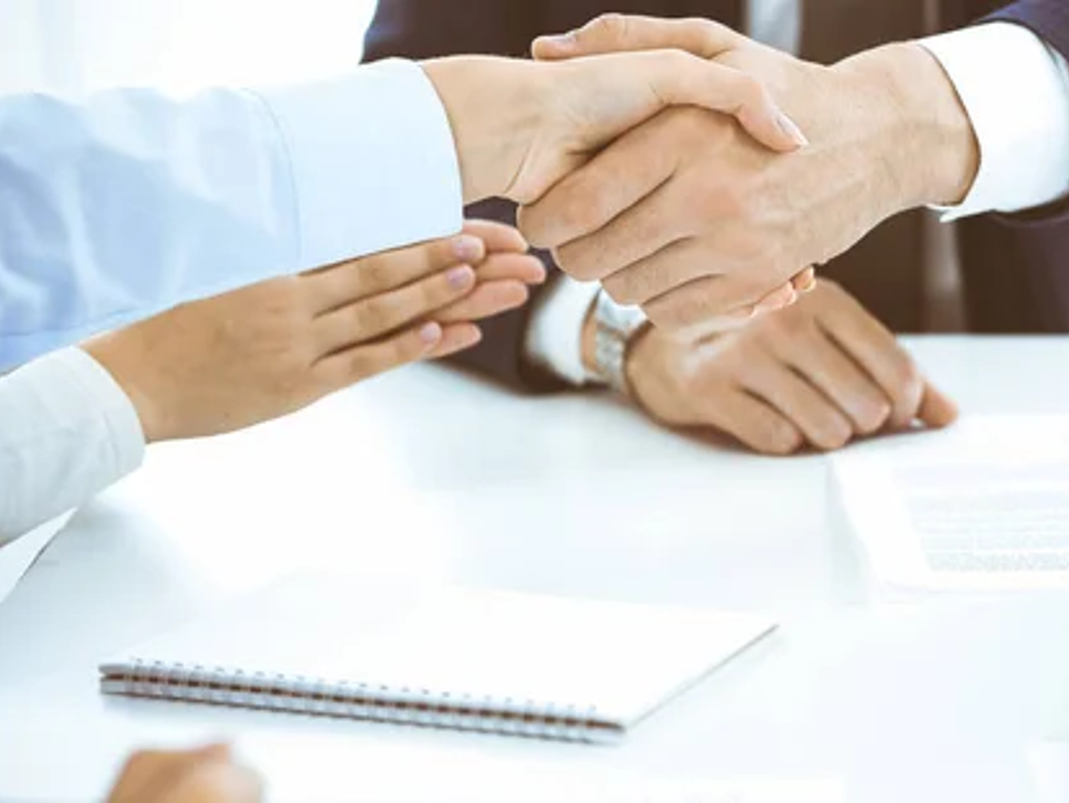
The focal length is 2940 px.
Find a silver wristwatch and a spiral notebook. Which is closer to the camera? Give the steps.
Silver wristwatch: pixel (615, 339), depth ~ 137.6 cm
Spiral notebook: pixel (437, 659), depth ~ 98.9 cm
Depths: 98.9 < 137.6
Closer to the camera: spiral notebook
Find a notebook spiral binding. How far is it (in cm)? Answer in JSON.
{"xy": [355, 703], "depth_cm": 96.5}
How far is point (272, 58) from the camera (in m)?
1.752
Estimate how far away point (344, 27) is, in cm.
173.8
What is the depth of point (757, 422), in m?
1.270
